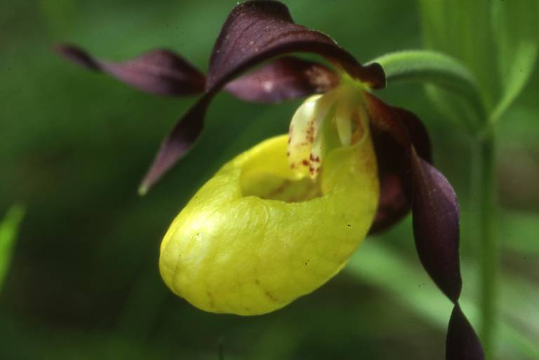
Set the gripper width for the yellow slipper-shaped pouch: how wide is it?
(1) 0.020 m
(2) 0.033 m
Answer: 1
Set the gripper width for the dark purple petal at <436, 226>: how wide is it? I need it in metres.
Answer: 0.006 m
Set the gripper width for the green flower stem at <486, 237>: how wide is it? I need it in metres.
Answer: 0.003 m
Measure the dark purple petal at <436, 226> to the green flower stem at <486, 237>, straight line.
(1) 0.029 m
(2) 0.017 m
Answer: 1
Tell me which of the yellow slipper-shaped pouch and the green flower stem at <486, 237> is more distant from the lens.
(1) the yellow slipper-shaped pouch
(2) the green flower stem
Answer: 2
